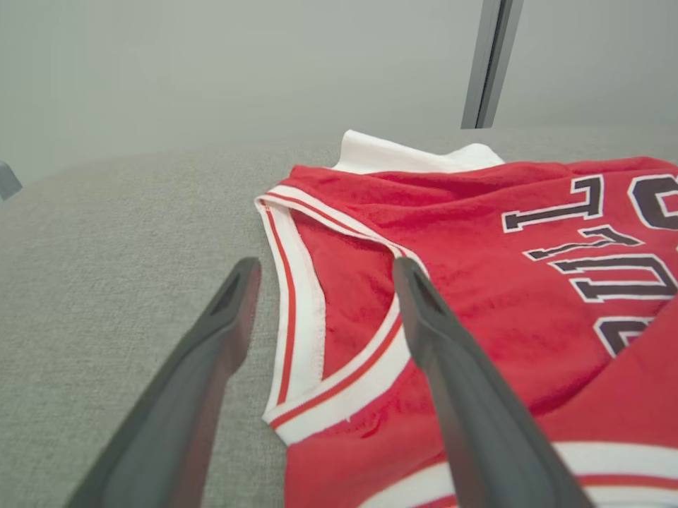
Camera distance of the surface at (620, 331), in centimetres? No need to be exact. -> Roughly 15 cm.
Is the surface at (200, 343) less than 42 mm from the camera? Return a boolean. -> False
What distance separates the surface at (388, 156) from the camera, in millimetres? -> Estimated at 284 mm.
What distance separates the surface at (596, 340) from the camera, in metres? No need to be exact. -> Around 0.15 m.
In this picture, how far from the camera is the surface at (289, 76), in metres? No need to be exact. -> Maybe 0.62 m.
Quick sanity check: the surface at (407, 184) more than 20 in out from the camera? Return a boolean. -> False
